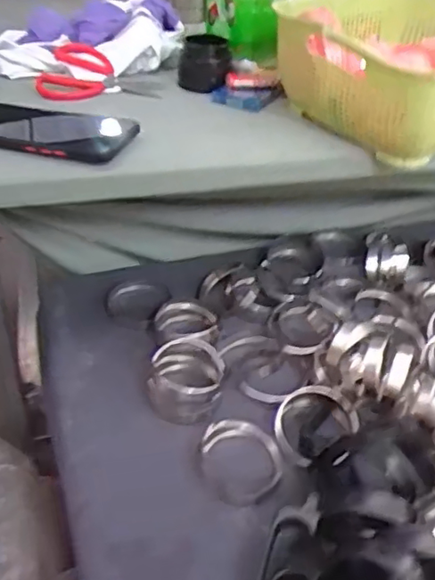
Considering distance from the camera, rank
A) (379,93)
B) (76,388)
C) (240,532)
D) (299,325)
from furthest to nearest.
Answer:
(299,325)
(76,388)
(379,93)
(240,532)

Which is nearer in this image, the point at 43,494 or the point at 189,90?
the point at 189,90

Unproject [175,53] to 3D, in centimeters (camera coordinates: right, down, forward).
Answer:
(-5.6, -31.2, 79.4)

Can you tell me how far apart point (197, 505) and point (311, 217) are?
46.9cm

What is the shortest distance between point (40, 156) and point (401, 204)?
55.5 cm

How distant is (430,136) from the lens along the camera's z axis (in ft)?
1.845

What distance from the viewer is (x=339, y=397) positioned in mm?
584

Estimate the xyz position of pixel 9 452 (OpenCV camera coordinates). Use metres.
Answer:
(-0.292, 0.227, 0.874)

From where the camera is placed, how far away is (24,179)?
53.7 cm

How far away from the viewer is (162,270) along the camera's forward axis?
77.0 cm

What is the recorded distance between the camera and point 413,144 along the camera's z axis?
571mm

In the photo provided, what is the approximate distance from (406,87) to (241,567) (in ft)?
1.358

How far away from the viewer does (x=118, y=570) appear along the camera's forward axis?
1.568ft

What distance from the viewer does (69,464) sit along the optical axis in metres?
0.545

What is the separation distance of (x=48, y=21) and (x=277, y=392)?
54.5cm

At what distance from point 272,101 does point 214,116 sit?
76mm

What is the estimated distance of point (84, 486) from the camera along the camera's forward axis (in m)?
0.527

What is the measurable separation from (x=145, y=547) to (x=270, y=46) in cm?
58.2

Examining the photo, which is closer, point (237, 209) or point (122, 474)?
point (122, 474)

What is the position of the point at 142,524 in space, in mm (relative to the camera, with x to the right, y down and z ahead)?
(-59, 184, 491)

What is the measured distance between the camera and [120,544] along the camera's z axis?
48.7cm

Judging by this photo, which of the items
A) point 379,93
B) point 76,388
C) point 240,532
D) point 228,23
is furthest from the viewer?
point 228,23

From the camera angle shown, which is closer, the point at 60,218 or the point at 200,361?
the point at 200,361
